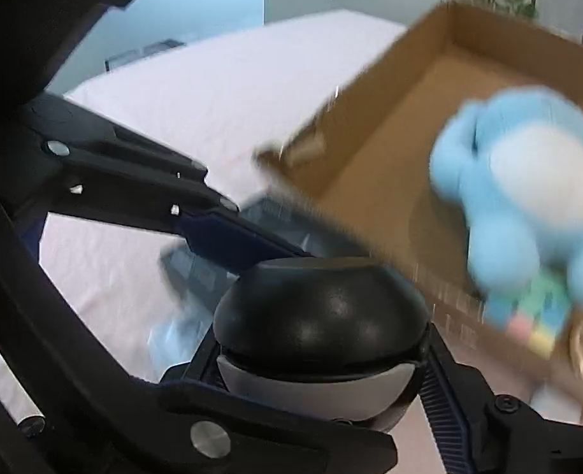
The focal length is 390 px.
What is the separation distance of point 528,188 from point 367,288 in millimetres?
171

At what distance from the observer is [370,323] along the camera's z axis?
90 mm

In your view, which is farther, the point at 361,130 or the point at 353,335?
the point at 361,130

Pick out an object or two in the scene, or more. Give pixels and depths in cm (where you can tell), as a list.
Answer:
- blue plush toy (533, 195): 20.3 cm
- pastel colour cube (533, 316): 20.6 cm
- open cardboard box (514, 29): 35.3 cm
- black carton (202, 271)
- grey underside (323, 396): 8.8 cm

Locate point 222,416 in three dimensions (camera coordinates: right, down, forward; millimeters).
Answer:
(-12, 31, 63)

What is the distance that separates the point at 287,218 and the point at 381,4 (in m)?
1.182

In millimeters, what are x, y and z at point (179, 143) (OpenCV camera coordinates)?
(-135, -111, 450)

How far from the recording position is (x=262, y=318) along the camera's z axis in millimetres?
92

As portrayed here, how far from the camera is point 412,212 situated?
32.3 cm

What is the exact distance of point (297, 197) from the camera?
0.263 m

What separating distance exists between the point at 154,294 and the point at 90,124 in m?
0.204

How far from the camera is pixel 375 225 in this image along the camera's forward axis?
323 mm

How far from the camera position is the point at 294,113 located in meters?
0.502

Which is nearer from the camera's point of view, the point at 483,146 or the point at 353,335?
the point at 353,335

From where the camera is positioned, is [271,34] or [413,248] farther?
[271,34]

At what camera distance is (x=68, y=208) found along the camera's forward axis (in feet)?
0.323

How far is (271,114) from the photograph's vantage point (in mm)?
497
